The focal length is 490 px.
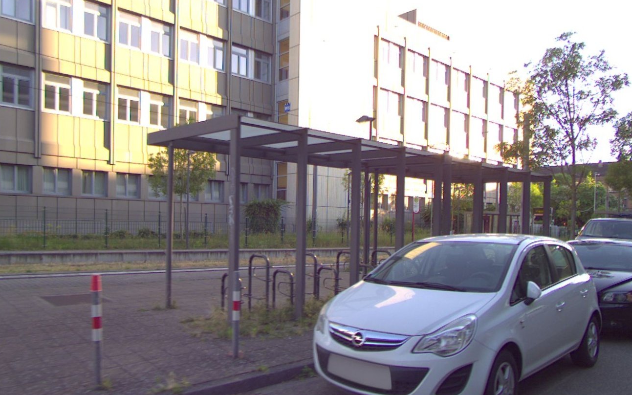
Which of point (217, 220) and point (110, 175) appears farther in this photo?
point (217, 220)

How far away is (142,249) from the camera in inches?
776

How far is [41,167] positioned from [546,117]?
80.4 ft

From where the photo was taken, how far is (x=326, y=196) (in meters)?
38.5

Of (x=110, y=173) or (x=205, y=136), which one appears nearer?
(x=205, y=136)

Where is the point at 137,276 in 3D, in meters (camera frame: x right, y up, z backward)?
(-3.85, -1.63, -10.02)

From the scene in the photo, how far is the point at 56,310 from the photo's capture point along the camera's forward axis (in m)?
6.28

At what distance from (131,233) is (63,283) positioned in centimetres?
1770

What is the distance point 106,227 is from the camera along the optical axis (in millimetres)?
24631

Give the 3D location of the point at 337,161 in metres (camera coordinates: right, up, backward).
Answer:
(0.44, 0.76, -10.88)

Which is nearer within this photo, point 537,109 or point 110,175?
point 537,109

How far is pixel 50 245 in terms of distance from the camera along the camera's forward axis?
19083mm

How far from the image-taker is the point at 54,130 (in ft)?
87.0

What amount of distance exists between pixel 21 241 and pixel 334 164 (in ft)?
50.1

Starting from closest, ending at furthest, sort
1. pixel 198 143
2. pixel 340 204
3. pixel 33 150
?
1. pixel 198 143
2. pixel 33 150
3. pixel 340 204

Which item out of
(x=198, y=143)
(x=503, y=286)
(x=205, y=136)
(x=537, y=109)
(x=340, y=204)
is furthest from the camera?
(x=340, y=204)

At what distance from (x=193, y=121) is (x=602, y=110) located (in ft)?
46.7

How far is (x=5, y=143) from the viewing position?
24482 mm

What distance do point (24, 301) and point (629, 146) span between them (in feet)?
91.4

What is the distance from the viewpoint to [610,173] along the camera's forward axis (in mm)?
26090

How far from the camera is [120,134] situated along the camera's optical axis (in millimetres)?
29365

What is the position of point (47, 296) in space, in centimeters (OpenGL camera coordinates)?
(-432, -153, -727)

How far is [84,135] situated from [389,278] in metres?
27.5
